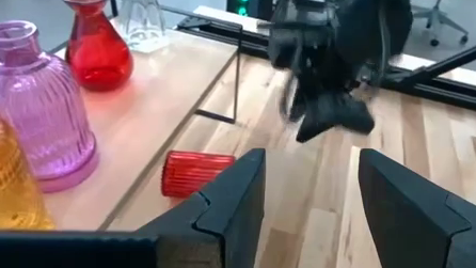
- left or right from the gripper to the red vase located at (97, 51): left
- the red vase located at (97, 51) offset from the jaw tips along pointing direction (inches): 10.4
